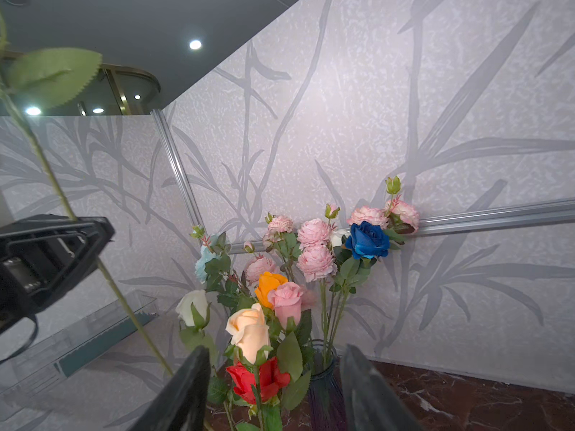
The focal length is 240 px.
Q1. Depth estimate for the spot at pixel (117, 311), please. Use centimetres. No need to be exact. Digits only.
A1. 72

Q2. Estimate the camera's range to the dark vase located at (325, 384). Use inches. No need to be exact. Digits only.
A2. 20

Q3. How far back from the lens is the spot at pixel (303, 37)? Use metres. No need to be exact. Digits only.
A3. 0.60

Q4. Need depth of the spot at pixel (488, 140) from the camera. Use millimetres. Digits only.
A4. 508

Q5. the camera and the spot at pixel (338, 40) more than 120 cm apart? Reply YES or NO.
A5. NO

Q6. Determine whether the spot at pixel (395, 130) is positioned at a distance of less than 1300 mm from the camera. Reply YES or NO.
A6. YES

